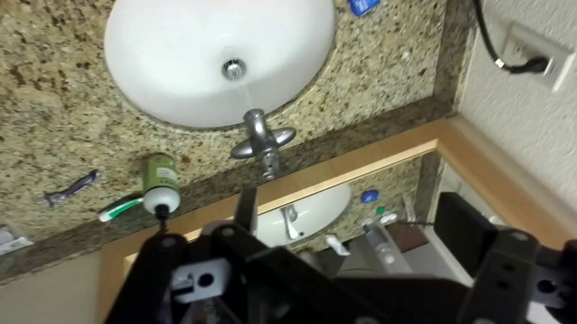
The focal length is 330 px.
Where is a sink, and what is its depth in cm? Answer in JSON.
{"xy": [194, 50], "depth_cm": 58.0}
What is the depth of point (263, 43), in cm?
61.0
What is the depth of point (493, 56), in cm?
59.5
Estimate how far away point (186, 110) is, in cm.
66.1
